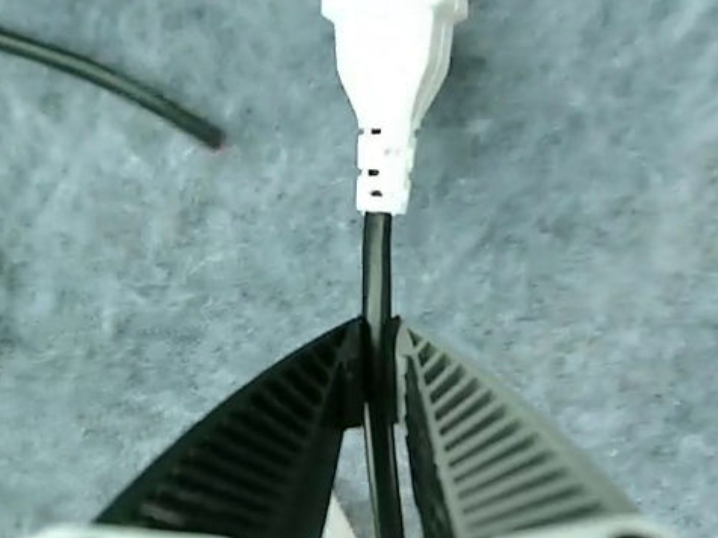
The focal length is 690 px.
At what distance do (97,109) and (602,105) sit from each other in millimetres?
97

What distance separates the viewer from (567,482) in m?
0.088

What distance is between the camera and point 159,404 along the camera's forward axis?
180 millimetres

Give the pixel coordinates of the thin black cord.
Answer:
[377, 269]

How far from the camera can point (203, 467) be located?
3.67 inches

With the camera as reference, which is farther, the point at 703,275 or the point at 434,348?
the point at 703,275

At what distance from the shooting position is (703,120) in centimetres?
13.0

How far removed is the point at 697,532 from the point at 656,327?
86mm

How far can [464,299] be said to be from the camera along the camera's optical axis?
15.8 centimetres

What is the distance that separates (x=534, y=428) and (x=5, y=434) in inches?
6.09

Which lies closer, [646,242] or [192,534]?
[192,534]

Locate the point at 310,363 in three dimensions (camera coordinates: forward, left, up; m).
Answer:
(0.118, 0.008, -0.016)

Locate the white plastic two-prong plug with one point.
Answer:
(389, 74)

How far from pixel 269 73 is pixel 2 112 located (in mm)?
52

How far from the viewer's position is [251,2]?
12.1 centimetres

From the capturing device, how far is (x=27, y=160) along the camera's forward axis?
0.139m

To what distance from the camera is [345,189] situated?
0.143 metres

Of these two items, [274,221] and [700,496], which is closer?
[274,221]

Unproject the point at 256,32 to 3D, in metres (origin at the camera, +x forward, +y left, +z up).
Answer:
(0.124, 0.019, 0.043)
